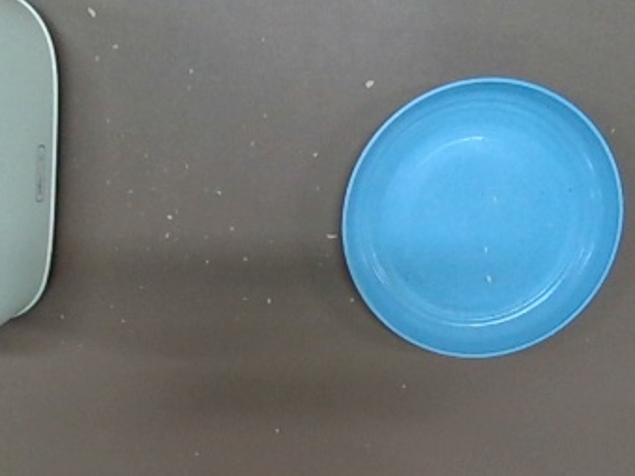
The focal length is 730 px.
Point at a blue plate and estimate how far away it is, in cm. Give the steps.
Pixel: (482, 207)
Endpoints: (343, 218), (622, 218)
Apparent size = 622 - 343 = 279 px
Real size ~ 19.8 cm
Distance from the camera = focal length * real size / apparent size = 730 * 19.8 / 279 = 51.8 cm
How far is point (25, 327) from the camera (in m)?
0.56
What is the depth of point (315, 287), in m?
0.55
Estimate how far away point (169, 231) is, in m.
0.54
